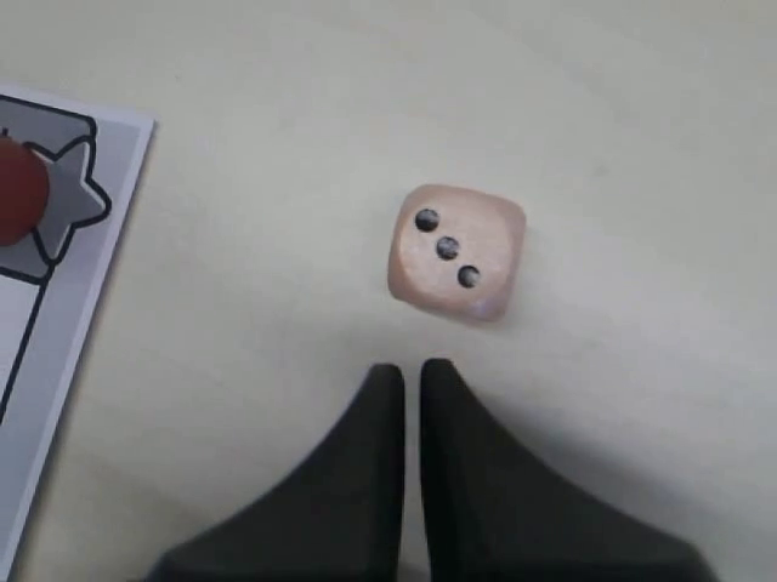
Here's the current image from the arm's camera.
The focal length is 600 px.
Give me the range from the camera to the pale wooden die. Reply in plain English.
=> It's roughly 14.0 cm from the lens.
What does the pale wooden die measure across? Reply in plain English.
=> roughly 3.0 cm
